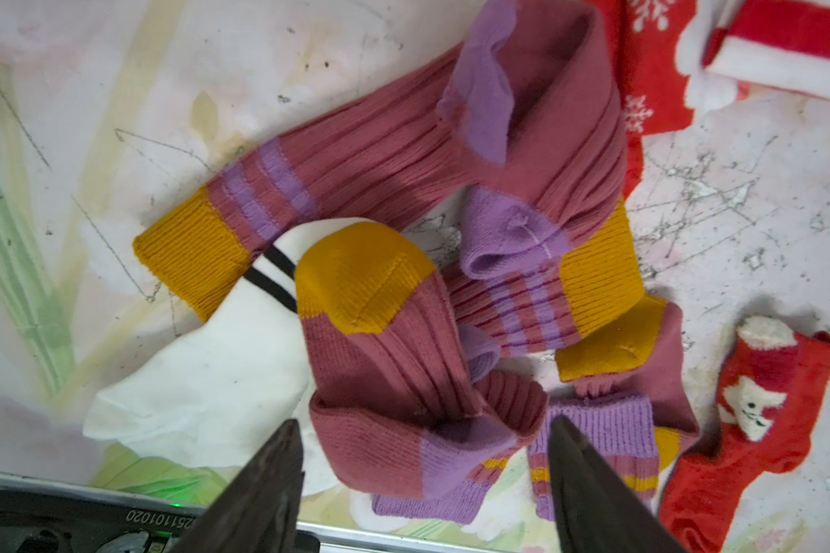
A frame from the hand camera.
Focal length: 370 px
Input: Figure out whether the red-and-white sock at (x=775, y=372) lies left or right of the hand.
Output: right
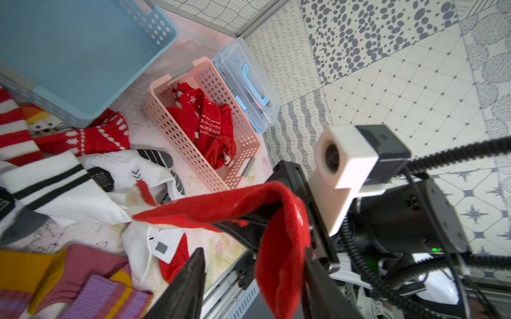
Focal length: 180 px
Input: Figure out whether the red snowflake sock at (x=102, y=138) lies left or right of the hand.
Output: left
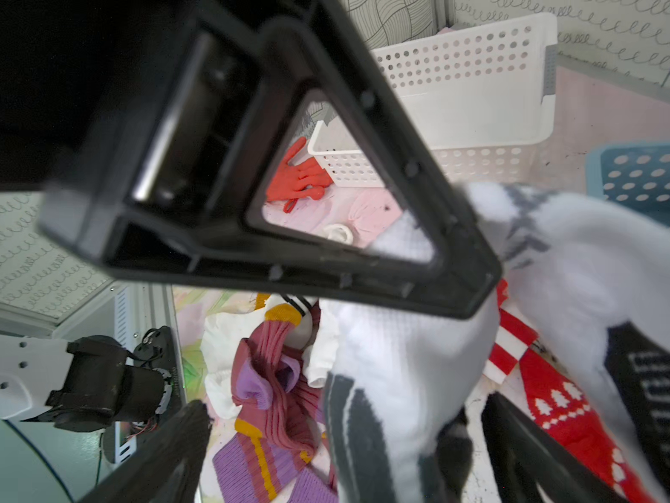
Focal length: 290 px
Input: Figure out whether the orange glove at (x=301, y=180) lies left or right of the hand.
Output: left
